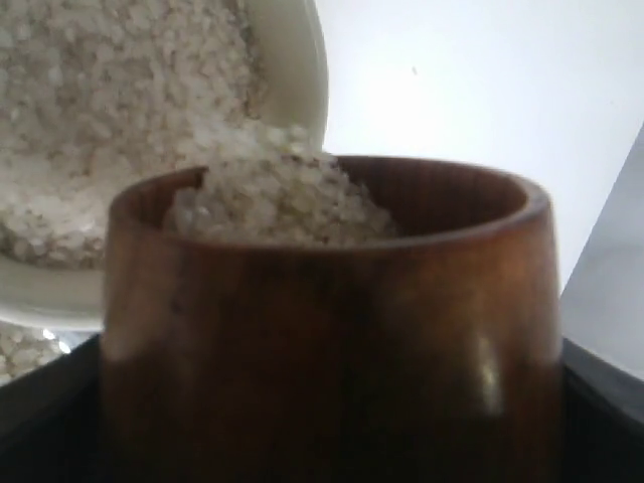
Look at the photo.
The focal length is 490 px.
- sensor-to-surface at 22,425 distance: 0.068 m.
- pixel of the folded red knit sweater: Not visible.
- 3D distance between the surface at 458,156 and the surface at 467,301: 0.265 m.
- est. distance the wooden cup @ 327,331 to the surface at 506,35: 0.318 m.
